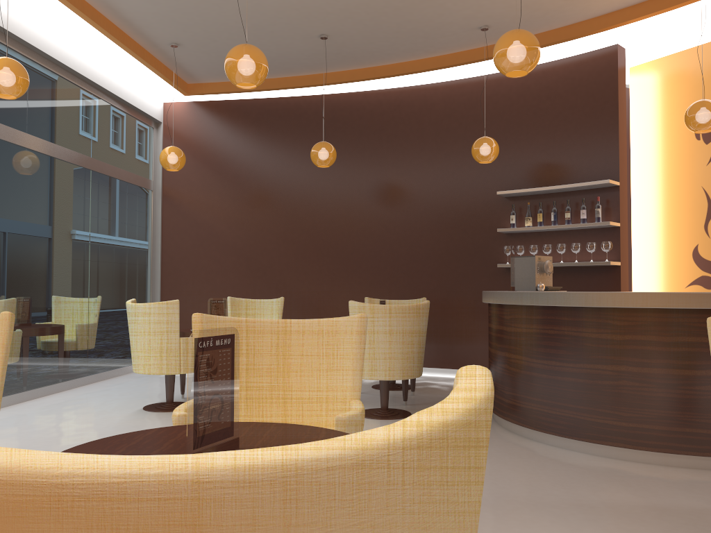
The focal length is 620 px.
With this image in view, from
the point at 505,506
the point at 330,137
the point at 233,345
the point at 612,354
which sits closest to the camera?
the point at 233,345

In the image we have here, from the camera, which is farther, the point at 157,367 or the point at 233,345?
the point at 157,367

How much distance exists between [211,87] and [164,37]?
5.16 ft

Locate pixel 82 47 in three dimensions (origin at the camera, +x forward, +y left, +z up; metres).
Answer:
(6.89, 3.06, 2.45)

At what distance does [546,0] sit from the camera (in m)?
6.15

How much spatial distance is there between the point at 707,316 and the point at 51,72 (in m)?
6.45

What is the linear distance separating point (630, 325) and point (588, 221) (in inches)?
125

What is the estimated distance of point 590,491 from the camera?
11.2 feet

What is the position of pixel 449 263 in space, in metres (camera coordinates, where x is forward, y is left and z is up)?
(7.86, -1.20, 0.04)

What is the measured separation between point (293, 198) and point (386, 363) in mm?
3979

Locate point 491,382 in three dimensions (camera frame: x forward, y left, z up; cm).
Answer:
(76, -17, -14)

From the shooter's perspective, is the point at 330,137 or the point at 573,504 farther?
the point at 330,137

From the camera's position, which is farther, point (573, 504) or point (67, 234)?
point (67, 234)

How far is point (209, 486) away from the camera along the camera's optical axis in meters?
0.48

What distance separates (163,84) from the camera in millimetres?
8333

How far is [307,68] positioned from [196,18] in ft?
6.00

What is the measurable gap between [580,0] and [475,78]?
1.81m

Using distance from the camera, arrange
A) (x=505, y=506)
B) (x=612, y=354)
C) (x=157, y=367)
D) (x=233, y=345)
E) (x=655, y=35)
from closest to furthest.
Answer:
(x=233, y=345) → (x=505, y=506) → (x=612, y=354) → (x=157, y=367) → (x=655, y=35)

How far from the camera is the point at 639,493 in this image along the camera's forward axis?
3.37m

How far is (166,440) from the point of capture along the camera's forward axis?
178cm

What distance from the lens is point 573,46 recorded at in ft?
22.9

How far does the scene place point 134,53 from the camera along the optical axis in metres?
7.17

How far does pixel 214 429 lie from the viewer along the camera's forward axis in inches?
63.1
